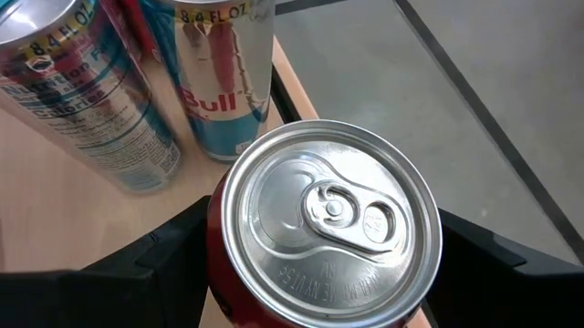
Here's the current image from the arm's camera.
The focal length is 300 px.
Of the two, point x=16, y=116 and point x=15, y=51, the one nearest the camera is point x=15, y=51.
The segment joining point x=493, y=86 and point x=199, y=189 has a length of 1.643 meters.
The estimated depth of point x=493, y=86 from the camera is 1.415 meters.
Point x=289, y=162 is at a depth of 0.077 meters.
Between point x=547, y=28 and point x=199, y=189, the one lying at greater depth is point x=547, y=28.
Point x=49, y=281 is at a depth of 0.037 meters.
